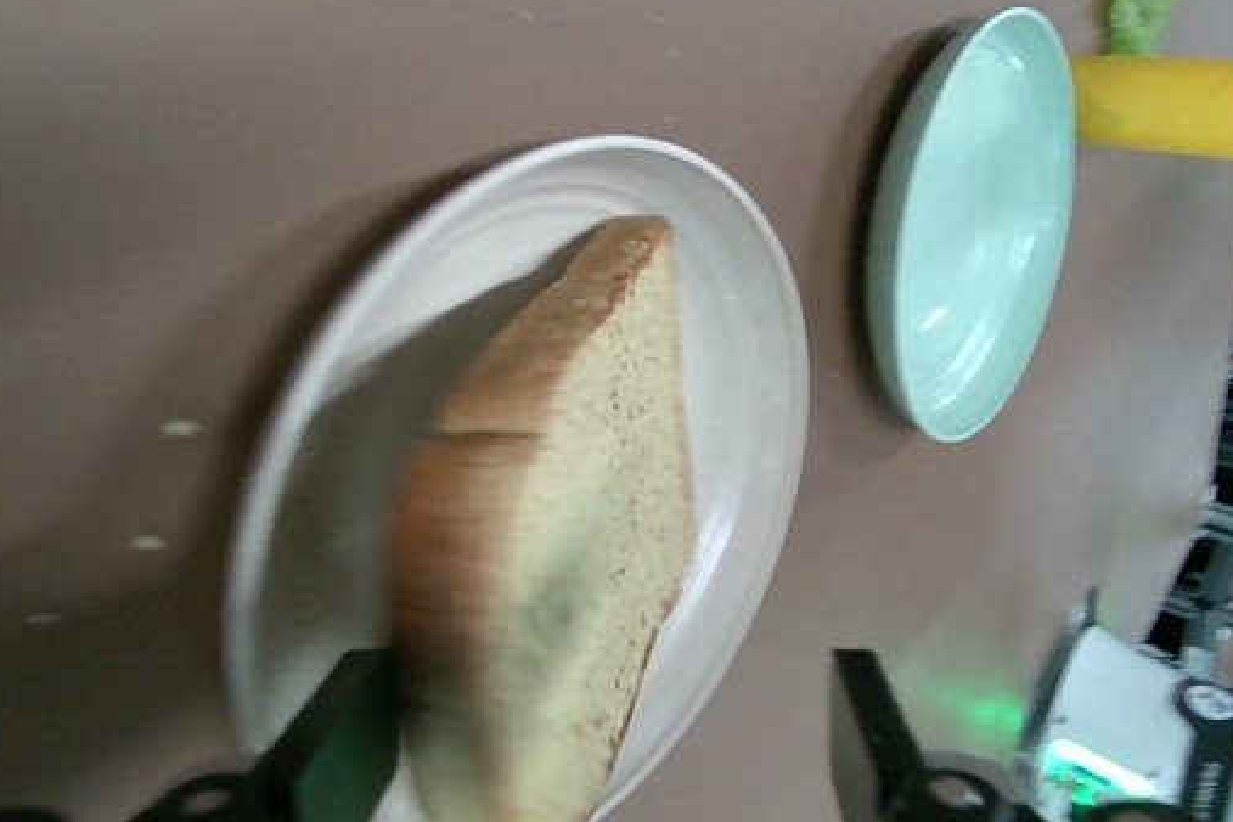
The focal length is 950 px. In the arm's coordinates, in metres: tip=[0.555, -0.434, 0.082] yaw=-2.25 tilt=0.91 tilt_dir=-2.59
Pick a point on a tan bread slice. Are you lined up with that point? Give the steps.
Tan bread slice: pixel (543, 587)
Going straight down, the gripper lands at: (523, 633)
Error right in the picture: about 0.010 m
Error up in the picture: about 0.004 m
Picture right, in the arm's axes = (cos(yaw), sin(yaw)) = (cos(-2.25), sin(-2.25)) = (-0.628, -0.778)
Picture up, in the arm's axes = (-sin(yaw), cos(yaw)) = (0.778, -0.628)
Move = error right * picture right + error up * picture up = 0.010 * (-0.628, -0.778) + 0.004 * (0.778, -0.628) = (-0.003, -0.010) m
Goal = tip + move = (0.555, -0.434) + (-0.003, -0.010) = (0.552, -0.444) m
Distance to move = sqrt((-0.003)^2 + (-0.010)^2) = 0.010 m
Lined up (within 0.02 m)? 0.010 < 0.02, so yes
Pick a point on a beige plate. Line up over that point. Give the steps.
Beige plate: pixel (745, 307)
Going straight down, the gripper lands at: (523, 633)
Error right in the picture: about 0.147 m
Error up in the picture: about 0.014 m
Picture right, in the arm's axes = (cos(yaw), sin(yaw)) = (cos(-2.25), sin(-2.25)) = (-0.628, -0.778)
Picture up, in the arm's axes = (-sin(yaw), cos(yaw)) = (0.778, -0.628)
Move = error right * picture right + error up * picture up = 0.147 * (-0.628, -0.778) + 0.014 * (0.778, -0.628) = (-0.081, -0.123) m
Goal = tip + move = (0.555, -0.434) + (-0.081, -0.123) = (0.474, -0.557) m
Distance to move = sqrt((-0.081)^2 + (-0.123)^2) = 0.147 m
Lined up to begin with (within 0.02 m)? 0.147 >= 0.02, so no
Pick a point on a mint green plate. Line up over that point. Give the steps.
Mint green plate: pixel (978, 224)
Going straight down, the gripper lands at: (523, 633)
Error right in the picture: about 0.359 m
Error up in the picture: about -0.002 m
Picture right, in the arm's axes = (cos(yaw), sin(yaw)) = (cos(-2.25), sin(-2.25)) = (-0.628, -0.778)
Picture up, in the arm's axes = (-sin(yaw), cos(yaw)) = (0.778, -0.628)
Move = error right * picture right + error up * picture up = 0.359 * (-0.628, -0.778) + (-0.002) * (0.778, -0.628) = (-0.227, -0.278) m
Goal = tip + move = (0.555, -0.434) + (-0.227, -0.278) = (0.328, -0.712) m
Distance to move = sqrt((-0.227)^2 + (-0.278)^2) = 0.359 m
Lined up to begin with (within 0.02 m)? 0.359 >= 0.02, so no
